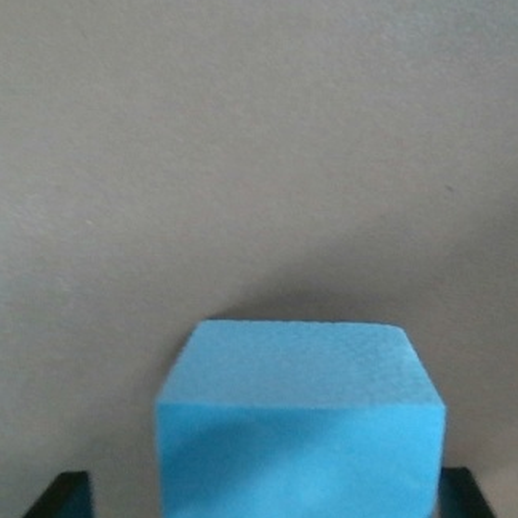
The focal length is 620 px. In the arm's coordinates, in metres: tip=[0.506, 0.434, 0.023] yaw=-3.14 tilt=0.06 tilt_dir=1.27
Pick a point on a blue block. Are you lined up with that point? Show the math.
Blue block: at (301, 496)
Where the gripper would land: (267, 483)
Offset right in the picture ≈ 0.010 m
Offset up in the picture ≈ 0.017 m (measured in the arm's xy plane; from this camera angle, the point appears below the landing spot)
Picture right, in the arm's axes = (cos(yaw), sin(yaw)) = (cos(-3.14), sin(-3.14)) = (-1.000, -0.002)
Picture up, in the arm's axes = (-sin(yaw), cos(yaw)) = (0.002, -1.000)
Move = offset right × picture right + offset up × picture up = 0.010 × (-1.000, -0.002) + 0.017 × (0.002, -1.000) = (-0.010, -0.017) m
New position = tip + move = (0.506, 0.434) + (-0.010, -0.017) = (0.496, 0.417) m
Length of the move = √((-0.010)² + (-0.017)²) = 0.01972 m
Lined up (within 0.02 m)? 0.01972 < 0.02, so yes
